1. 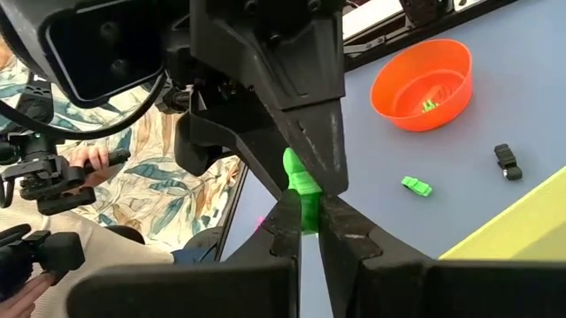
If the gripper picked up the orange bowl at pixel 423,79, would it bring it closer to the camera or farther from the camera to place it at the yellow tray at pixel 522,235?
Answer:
closer
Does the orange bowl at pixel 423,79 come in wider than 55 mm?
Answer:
yes
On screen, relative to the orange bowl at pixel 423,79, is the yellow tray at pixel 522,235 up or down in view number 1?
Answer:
down
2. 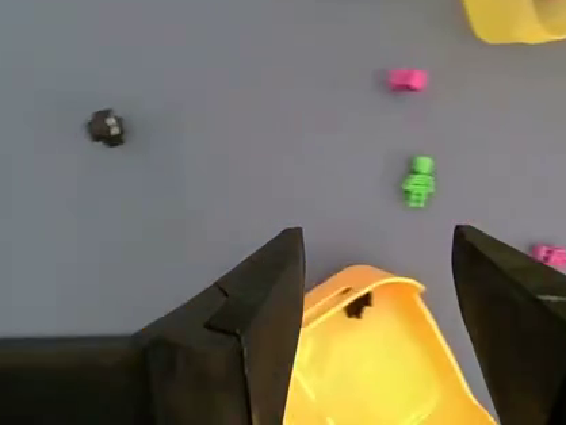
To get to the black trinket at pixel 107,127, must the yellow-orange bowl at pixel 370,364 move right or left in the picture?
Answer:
left
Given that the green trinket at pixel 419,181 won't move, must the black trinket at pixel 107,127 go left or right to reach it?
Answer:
right
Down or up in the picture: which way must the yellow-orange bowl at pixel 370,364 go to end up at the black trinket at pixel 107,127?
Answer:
up
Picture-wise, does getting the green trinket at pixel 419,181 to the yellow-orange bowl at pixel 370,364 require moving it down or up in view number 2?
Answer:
down
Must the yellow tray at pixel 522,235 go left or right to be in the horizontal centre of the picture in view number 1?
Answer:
left
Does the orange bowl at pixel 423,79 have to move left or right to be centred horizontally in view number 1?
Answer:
left
